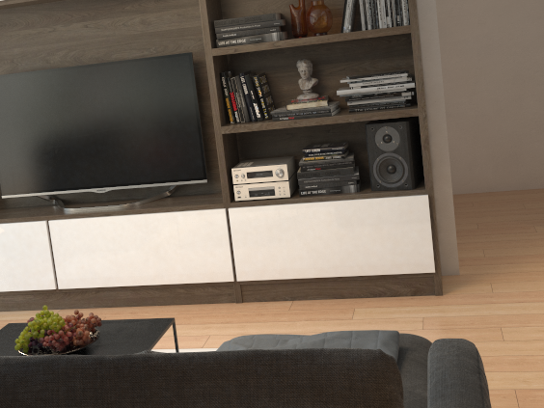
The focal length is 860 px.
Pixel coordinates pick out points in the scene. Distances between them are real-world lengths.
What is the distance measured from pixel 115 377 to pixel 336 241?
3.24 metres

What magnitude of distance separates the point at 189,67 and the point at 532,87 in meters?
2.91

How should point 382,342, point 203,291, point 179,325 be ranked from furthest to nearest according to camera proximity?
1. point 203,291
2. point 179,325
3. point 382,342

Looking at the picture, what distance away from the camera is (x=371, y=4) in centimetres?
412

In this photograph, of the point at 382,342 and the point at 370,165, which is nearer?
the point at 382,342

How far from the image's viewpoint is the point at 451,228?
4518mm

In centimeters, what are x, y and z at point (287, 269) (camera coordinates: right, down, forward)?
(8, 33, 436)

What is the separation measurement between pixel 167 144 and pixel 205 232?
0.53m

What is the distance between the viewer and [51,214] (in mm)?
4580

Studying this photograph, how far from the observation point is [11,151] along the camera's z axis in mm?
4703

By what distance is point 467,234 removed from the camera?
5.33 metres

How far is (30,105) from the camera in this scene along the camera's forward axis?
4.62 metres

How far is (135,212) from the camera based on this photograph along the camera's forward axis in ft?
14.6

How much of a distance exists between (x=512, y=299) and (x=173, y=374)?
3297 mm

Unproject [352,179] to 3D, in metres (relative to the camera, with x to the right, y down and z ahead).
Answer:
(0.39, -0.12, 4.27)

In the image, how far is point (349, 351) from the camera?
3.46 ft

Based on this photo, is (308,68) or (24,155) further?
(24,155)

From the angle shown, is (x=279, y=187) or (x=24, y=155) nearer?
(x=279, y=187)

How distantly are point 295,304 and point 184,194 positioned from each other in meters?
0.89

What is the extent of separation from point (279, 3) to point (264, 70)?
1.18 feet

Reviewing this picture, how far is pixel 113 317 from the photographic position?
14.6ft

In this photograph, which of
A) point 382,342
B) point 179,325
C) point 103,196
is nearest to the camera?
point 382,342

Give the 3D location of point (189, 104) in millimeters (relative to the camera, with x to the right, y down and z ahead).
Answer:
(-434, -523, 4465)
